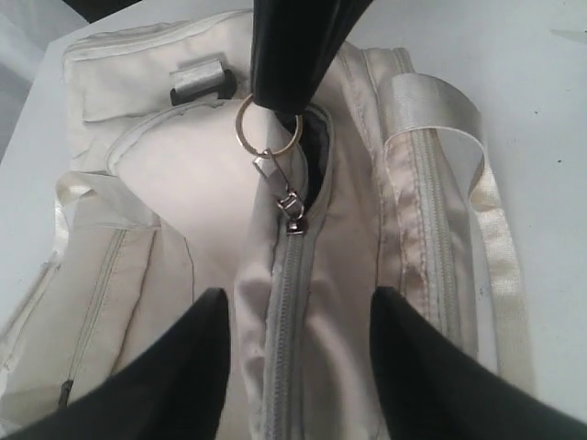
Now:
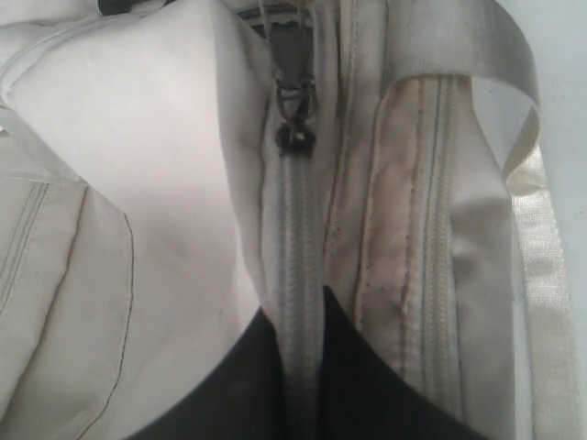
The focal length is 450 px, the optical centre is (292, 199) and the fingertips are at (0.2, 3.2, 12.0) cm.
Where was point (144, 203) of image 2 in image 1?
[207, 235]
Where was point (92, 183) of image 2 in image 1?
[170, 223]
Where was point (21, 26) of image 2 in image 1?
[119, 118]
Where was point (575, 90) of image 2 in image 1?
[524, 134]
